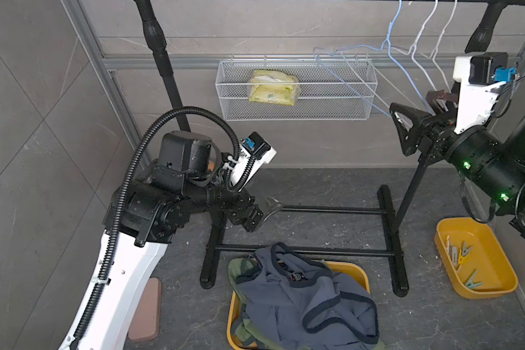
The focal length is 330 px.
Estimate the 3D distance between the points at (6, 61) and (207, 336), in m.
0.745
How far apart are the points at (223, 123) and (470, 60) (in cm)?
32.0
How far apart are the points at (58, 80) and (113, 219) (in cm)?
61.9
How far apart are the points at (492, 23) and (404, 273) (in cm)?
64.5
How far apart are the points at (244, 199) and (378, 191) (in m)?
0.738
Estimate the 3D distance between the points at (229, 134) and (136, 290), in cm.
24.3
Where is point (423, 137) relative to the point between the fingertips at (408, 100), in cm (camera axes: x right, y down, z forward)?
-0.4, 6.8, -6.3
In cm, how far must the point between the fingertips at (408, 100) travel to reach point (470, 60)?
12.3
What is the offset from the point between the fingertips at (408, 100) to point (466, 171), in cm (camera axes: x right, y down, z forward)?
4.6, 11.4, -7.8
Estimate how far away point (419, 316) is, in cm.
88.4
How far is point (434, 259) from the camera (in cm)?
99.5
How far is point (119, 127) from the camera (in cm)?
107.6
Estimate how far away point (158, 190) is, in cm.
41.3
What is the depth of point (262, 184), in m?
1.198
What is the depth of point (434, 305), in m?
0.907
